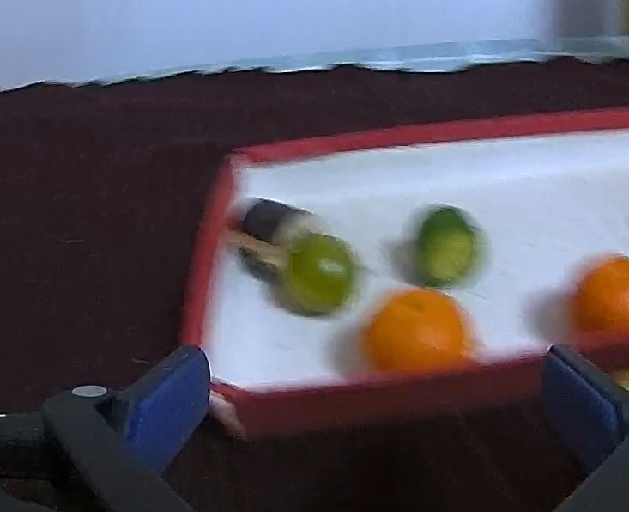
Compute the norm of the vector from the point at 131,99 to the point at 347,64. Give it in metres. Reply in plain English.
Somewhere around 0.214 m.
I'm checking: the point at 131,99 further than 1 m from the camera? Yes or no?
no
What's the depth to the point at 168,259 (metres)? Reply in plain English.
Somewhere near 0.350 m.
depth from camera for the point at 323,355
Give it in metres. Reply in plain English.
The depth is 0.272 m.
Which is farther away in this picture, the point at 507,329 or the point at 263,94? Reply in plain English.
The point at 263,94 is further away.
